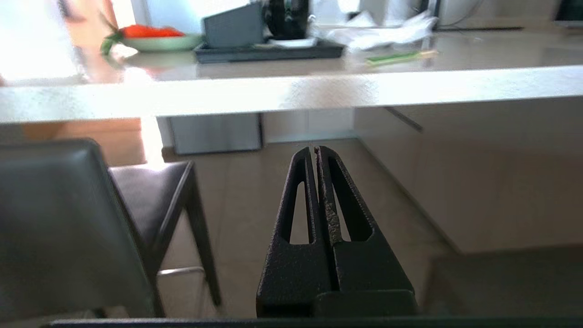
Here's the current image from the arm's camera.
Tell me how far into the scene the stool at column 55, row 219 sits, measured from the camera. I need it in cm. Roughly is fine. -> 34
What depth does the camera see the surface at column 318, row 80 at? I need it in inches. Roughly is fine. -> 14
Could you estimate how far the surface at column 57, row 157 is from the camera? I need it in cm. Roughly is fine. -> 31
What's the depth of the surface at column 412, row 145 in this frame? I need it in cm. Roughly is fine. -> 142
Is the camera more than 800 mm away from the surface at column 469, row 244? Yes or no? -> yes
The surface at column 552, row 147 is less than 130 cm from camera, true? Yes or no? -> yes
